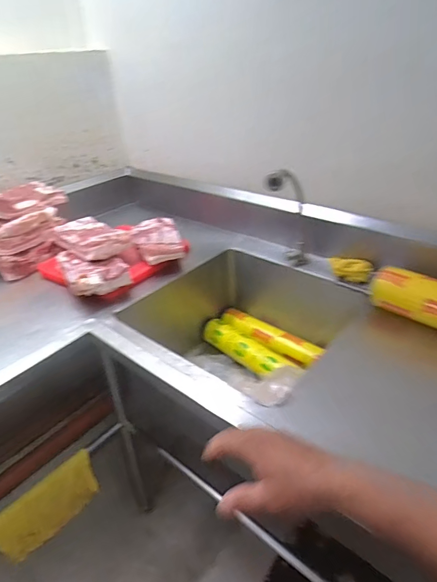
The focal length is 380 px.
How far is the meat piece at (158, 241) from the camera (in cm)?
122.1
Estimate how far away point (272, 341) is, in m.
1.25
